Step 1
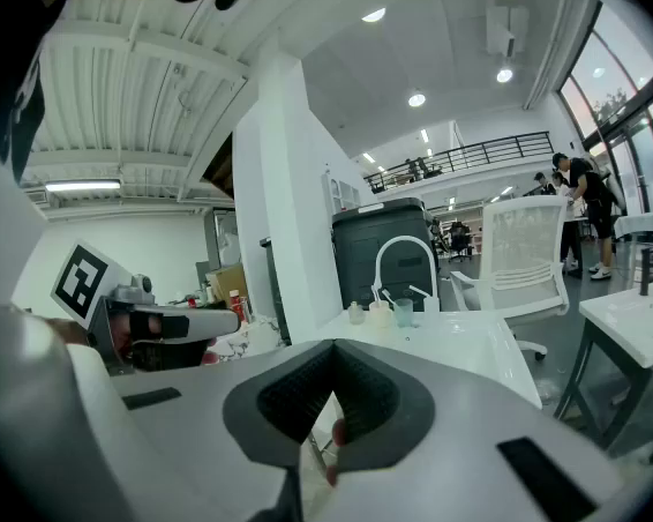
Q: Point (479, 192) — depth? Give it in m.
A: 3.95
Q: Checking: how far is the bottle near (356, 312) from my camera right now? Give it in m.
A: 0.76
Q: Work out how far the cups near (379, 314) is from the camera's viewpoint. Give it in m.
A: 0.67
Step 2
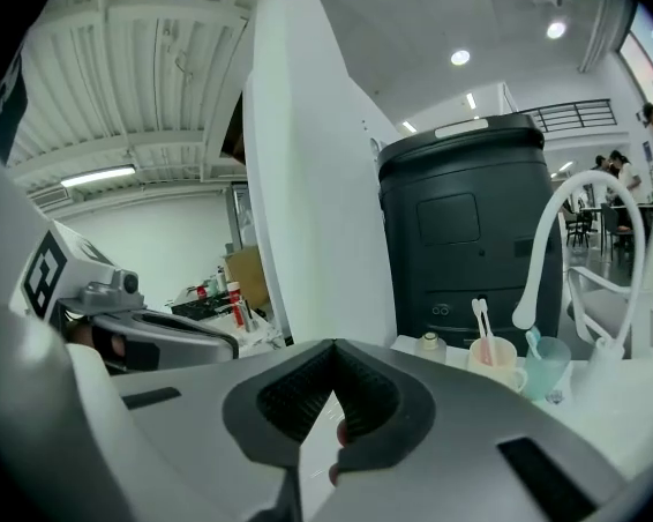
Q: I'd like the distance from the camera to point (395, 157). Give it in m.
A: 0.40
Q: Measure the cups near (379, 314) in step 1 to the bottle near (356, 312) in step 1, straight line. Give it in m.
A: 0.12
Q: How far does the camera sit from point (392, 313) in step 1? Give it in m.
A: 0.66
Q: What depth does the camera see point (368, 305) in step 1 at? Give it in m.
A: 0.94
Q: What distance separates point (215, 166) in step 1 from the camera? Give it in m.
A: 2.29
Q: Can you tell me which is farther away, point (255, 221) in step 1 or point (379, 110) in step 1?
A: point (379, 110) in step 1
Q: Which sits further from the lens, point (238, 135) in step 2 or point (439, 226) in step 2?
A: point (238, 135) in step 2
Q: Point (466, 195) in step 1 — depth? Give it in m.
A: 4.19
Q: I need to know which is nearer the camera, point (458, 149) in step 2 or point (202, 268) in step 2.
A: point (458, 149) in step 2
